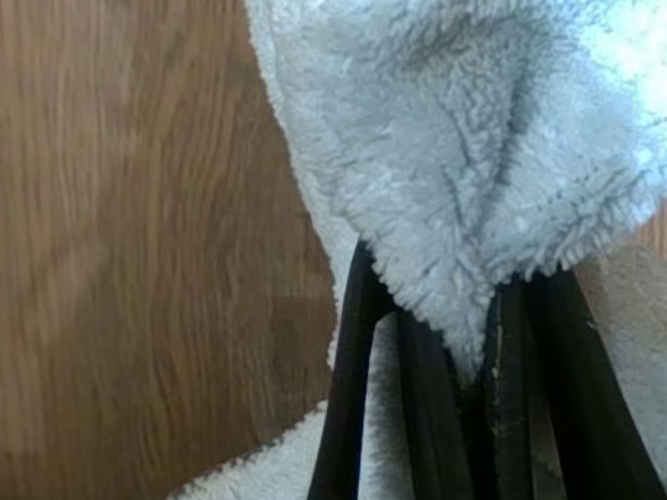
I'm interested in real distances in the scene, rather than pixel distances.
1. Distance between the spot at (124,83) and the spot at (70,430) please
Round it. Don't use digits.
Twenty-one centimetres.
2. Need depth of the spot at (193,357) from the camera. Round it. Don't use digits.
Fifty-three centimetres.
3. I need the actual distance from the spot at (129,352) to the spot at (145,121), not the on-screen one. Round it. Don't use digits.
Thirteen centimetres.
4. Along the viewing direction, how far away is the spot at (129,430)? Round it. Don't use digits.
Fifty-five centimetres.
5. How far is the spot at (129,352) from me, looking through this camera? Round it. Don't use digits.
Fifty-three centimetres.
